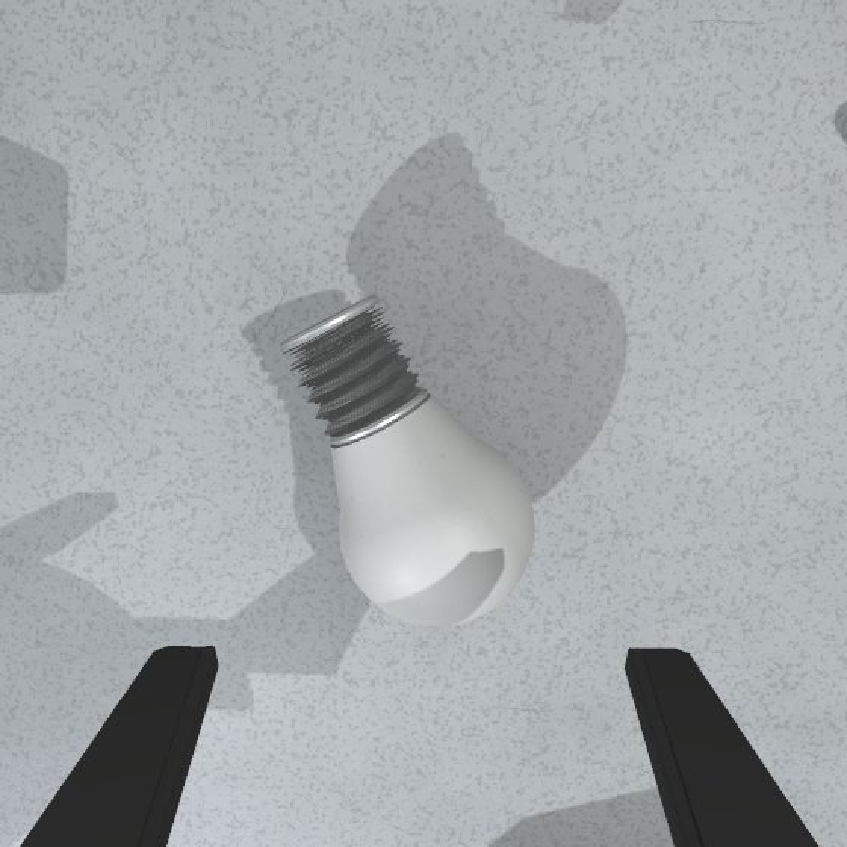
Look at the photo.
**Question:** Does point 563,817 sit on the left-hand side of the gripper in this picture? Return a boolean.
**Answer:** False

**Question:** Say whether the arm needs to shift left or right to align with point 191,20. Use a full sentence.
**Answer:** Relative to the end effector, point 191,20 falls on the left.

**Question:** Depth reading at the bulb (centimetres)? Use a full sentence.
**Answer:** In camera coordinates, the bulb has a depth of 16.2cm.

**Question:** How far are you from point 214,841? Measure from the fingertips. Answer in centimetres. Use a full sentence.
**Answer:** From the fingertips, the distance to point 214,841 comes to 16.6cm.

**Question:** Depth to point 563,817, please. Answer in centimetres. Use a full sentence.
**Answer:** From the lens, point 563,817 is about 22.7cm away.

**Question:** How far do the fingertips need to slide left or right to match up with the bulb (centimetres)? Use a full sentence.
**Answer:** I need to move sideways to line up with the bulb, and the move is 0.2cm left.

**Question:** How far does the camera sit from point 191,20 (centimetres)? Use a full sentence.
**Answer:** The distance from the camera to point 191,20 is 18.0cm.

